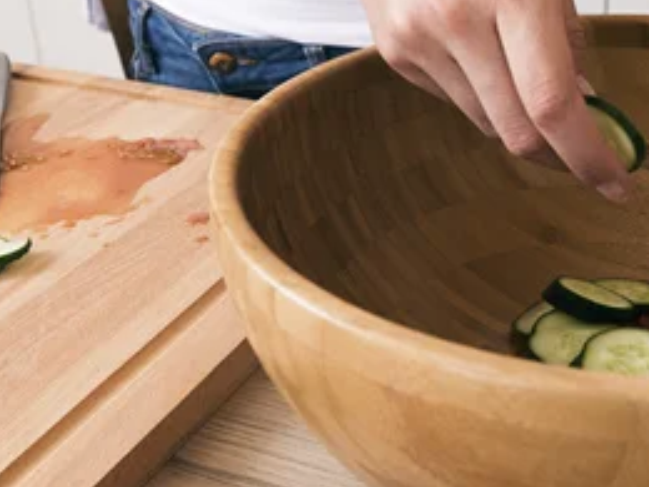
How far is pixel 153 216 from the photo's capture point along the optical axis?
0.76 m

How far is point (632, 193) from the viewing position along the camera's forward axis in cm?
63

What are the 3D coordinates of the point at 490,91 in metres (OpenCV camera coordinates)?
(0.07, -0.06, 0.45)

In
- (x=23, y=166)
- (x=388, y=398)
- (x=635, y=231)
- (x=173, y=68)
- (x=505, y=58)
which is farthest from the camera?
(x=173, y=68)

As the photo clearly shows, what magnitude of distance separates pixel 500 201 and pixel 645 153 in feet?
0.29

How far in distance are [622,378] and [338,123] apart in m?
0.30

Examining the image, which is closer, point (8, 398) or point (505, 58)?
point (505, 58)

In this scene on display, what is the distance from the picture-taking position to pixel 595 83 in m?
0.66

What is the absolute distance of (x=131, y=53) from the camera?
1.35 meters

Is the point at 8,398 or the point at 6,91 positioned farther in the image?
the point at 6,91

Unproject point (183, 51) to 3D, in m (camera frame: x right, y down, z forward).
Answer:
(-0.14, -0.19, 1.05)

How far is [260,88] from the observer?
1.00 meters

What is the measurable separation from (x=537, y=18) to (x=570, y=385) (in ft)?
0.59

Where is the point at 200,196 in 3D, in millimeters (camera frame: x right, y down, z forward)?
(-88, -34, 777)

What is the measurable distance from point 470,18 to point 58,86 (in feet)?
2.08

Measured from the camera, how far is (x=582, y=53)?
0.63m

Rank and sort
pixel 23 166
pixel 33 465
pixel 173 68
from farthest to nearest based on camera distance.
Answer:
pixel 173 68 → pixel 23 166 → pixel 33 465

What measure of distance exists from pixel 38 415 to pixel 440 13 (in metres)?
0.30

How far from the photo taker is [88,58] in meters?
2.40

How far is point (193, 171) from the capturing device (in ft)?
2.69

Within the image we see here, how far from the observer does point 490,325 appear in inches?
23.1

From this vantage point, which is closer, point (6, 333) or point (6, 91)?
point (6, 333)

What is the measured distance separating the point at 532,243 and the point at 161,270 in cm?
24
